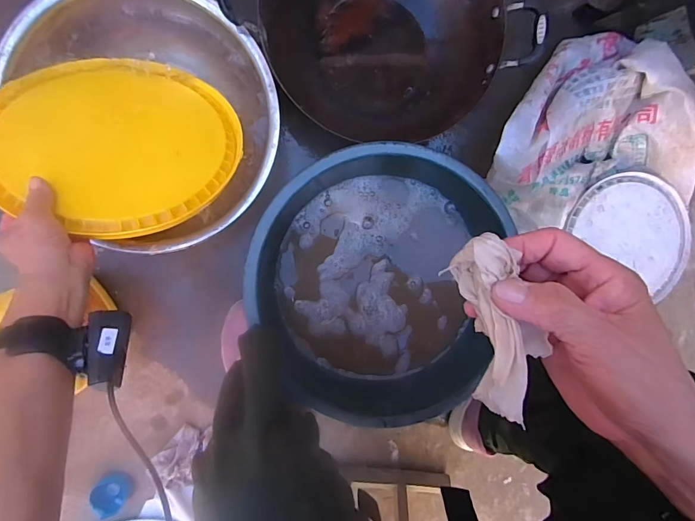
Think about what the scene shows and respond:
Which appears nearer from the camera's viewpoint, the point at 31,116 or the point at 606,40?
the point at 31,116

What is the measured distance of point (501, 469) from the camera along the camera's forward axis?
0.780 metres

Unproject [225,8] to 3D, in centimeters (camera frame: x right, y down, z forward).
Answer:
(-15.7, -32.4, 52.2)

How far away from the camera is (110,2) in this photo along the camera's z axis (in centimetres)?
57.2

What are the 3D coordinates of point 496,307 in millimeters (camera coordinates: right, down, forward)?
(83, 26, 225)

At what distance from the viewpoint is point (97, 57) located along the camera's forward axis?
22.44 inches

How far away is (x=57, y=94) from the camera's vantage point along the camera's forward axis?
1.733 ft

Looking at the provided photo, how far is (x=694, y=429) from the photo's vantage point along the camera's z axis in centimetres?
19.9

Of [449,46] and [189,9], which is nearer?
[189,9]

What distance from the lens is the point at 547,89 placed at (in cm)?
61.4

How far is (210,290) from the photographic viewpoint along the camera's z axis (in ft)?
2.197

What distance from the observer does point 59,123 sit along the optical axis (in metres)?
0.510

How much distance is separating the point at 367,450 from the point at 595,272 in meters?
0.626

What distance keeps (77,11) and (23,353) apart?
1.599 ft

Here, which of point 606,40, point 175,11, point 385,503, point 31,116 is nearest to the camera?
point 31,116

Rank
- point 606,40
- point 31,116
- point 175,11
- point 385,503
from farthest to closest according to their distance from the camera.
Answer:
point 385,503, point 606,40, point 175,11, point 31,116

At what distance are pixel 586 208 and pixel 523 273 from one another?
0.574 metres

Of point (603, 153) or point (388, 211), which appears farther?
point (603, 153)

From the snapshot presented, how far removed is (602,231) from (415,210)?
36.2 centimetres

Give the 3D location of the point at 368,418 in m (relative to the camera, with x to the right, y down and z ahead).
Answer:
(0.031, 0.231, 0.593)

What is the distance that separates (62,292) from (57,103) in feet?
0.953

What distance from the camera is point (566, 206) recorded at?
2.281ft

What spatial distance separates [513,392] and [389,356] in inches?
18.50
